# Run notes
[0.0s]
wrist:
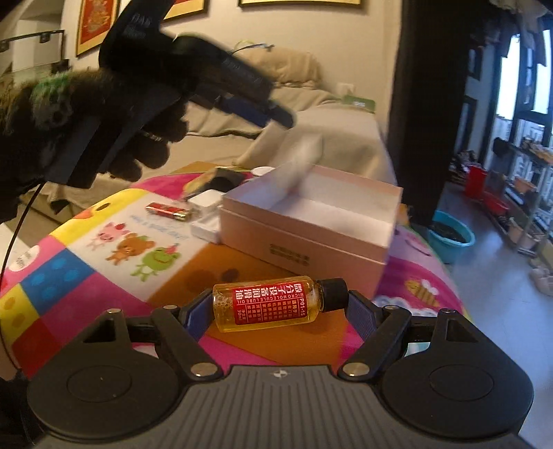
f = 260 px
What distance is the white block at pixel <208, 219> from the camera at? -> 36.1 cm
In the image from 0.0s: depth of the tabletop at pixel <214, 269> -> 28.4 cm
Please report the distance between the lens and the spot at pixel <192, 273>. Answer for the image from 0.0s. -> 27.5 cm
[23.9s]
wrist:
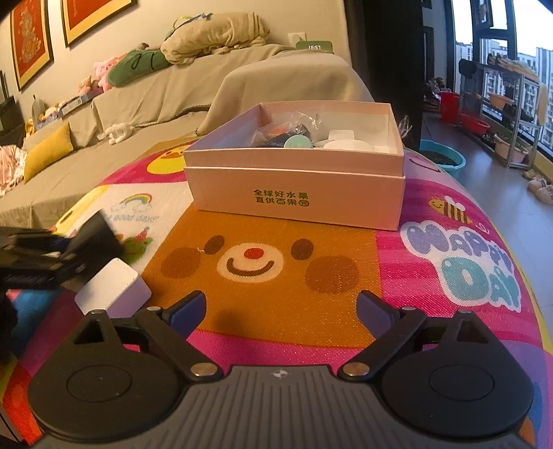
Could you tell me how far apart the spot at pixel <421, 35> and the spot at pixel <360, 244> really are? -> 98.1 cm
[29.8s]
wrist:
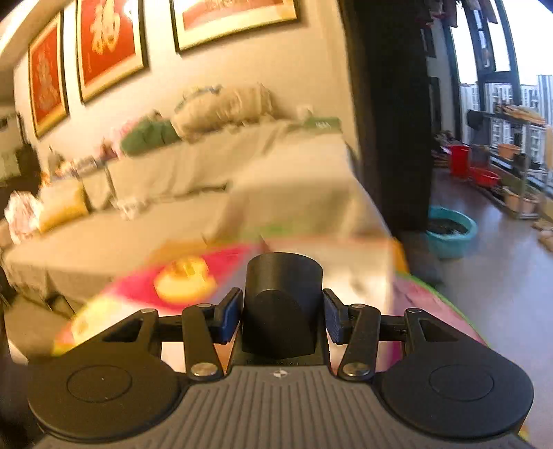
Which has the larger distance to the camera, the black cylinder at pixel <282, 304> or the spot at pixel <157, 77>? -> the spot at pixel <157, 77>
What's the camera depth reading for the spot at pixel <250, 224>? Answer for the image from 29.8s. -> 49.8 cm
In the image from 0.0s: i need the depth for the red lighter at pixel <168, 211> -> 37.0 cm
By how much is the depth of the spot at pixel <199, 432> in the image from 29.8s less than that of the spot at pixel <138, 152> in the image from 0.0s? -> 12.4 cm
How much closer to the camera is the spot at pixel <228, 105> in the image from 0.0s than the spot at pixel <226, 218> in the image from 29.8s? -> 31.2 cm
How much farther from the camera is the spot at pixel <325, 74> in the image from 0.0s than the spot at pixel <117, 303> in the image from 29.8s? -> 73.6 cm
